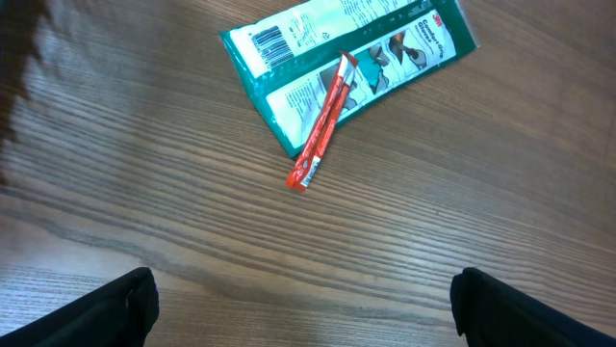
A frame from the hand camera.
Prompt: Determine the distance from the barcode @ (268, 40) to the green packet @ (407, 37). Give it in centimetres.
Response: 16.5

Prompt: Edge to edge, how wide is the barcode @ (268, 40) in centimetres?
Response: 2.8

Prompt: distance from camera to the green packet @ (407, 37) in centimetres?
Response: 36.0

